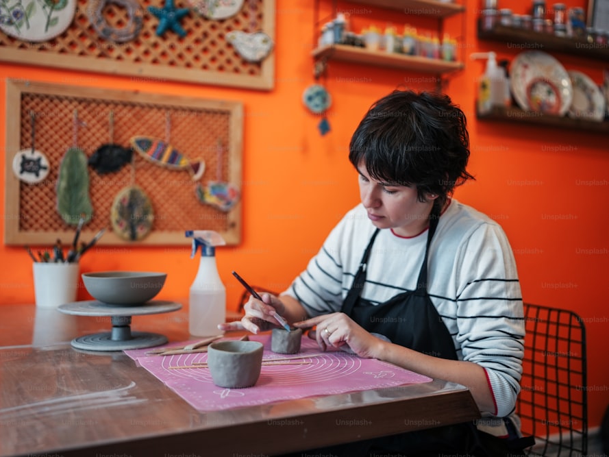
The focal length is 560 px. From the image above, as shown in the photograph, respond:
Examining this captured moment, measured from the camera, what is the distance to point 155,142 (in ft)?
7.79

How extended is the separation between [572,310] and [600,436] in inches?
30.6

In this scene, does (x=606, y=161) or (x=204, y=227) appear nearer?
(x=204, y=227)

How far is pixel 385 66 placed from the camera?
111 inches

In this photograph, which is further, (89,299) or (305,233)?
(305,233)

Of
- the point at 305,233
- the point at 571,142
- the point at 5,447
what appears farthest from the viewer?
the point at 571,142

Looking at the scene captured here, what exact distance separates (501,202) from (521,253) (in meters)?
0.32

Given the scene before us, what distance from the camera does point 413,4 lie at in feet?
8.89

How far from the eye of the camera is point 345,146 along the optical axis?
9.02ft

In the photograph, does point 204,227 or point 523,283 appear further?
point 523,283

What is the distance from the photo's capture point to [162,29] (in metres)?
2.36

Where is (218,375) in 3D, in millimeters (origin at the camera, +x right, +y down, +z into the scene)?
(-167, 288, 1106)

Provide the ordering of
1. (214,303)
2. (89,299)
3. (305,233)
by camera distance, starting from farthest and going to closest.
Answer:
(305,233) > (89,299) > (214,303)

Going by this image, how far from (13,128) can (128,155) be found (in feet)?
1.39

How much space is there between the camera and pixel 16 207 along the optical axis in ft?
7.13

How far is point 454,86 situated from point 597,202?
48.8 inches

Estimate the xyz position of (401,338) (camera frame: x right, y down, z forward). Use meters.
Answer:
(0.27, 0.31, 1.57)

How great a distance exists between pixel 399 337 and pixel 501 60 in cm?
204

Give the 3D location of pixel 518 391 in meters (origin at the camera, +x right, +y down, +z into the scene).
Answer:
(0.52, 0.40, 1.36)

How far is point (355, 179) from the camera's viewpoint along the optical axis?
2777 mm

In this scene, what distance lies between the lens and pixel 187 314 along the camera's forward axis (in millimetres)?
2130

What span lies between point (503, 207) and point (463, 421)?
86.1 inches

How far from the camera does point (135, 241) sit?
235 cm
